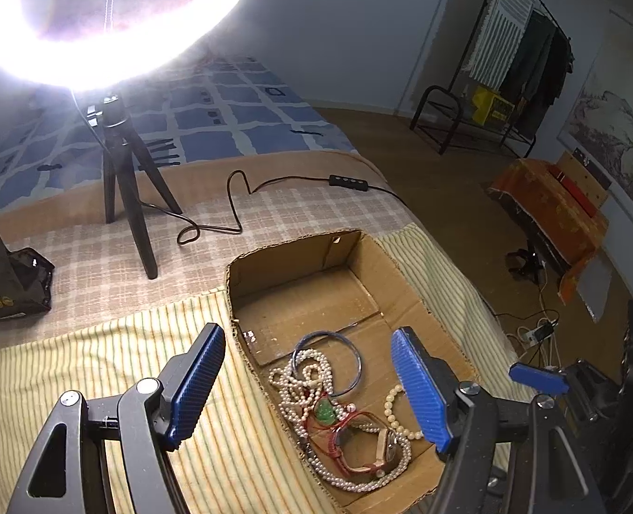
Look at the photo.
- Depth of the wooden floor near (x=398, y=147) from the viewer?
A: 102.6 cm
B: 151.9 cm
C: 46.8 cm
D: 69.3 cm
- B: 151.9 cm
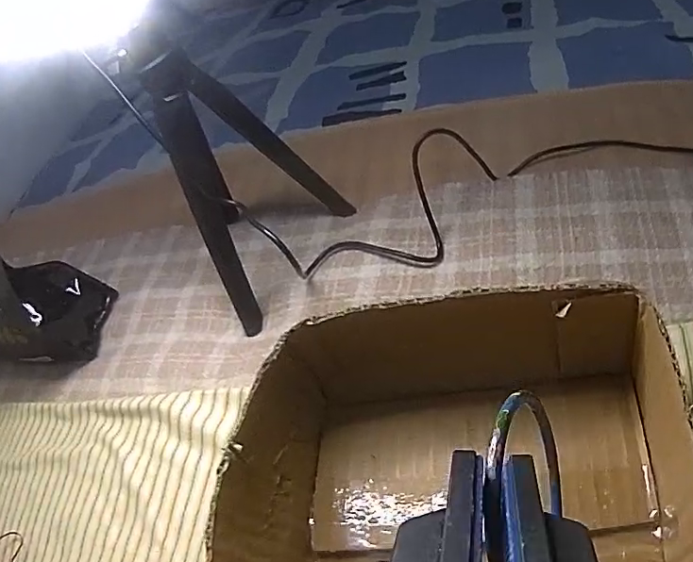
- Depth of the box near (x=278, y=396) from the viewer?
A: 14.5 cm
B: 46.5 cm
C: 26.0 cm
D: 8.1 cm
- C: 26.0 cm
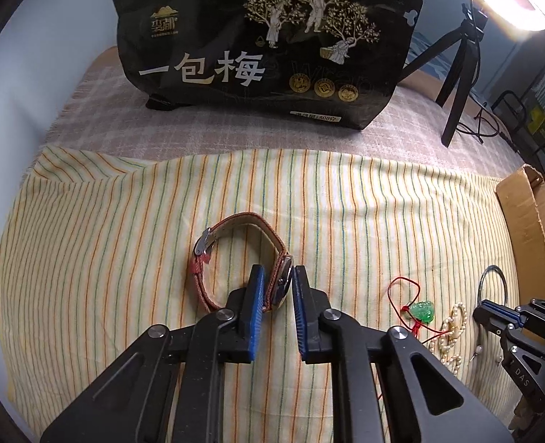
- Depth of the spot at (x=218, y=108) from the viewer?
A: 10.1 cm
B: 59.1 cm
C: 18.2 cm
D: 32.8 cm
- C: 18.2 cm
